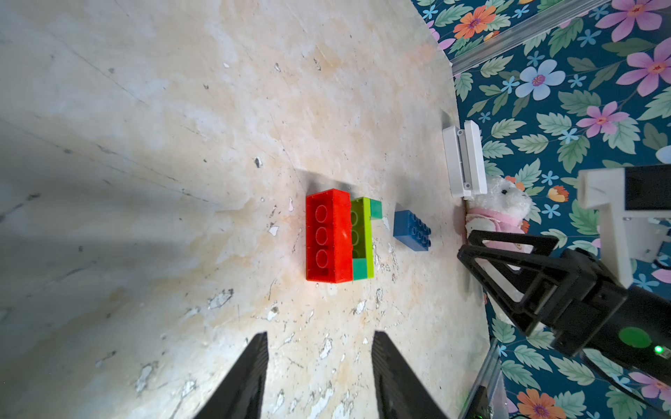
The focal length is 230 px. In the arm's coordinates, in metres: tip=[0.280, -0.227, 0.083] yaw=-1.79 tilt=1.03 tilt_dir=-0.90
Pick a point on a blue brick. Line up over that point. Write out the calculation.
Blue brick: pixel (411, 230)
Going straight down, the gripper lands at: (240, 322)
Gap right in the image ≈ 0.197 m
Gap up in the image ≈ 0.075 m
Image right, in the arm's axes = (cos(yaw), sin(yaw)) = (cos(-1.79), sin(-1.79)) = (-0.217, -0.976)
Image up, in the arm's axes = (-sin(yaw), cos(yaw)) = (0.976, -0.217)
Move = gap right × image right + gap up × image up = 0.197 × (-0.217, -0.976) + 0.075 × (0.976, -0.217) = (0.030, -0.209) m
Goal = tip + move = (0.280, -0.227) + (0.030, -0.209) = (0.310, -0.436) m
Distance to move = √(0.030² + (-0.209)²) = 0.211 m
Lined up to begin with (within 0.02 m)? 0.211 ≥ 0.02, so no
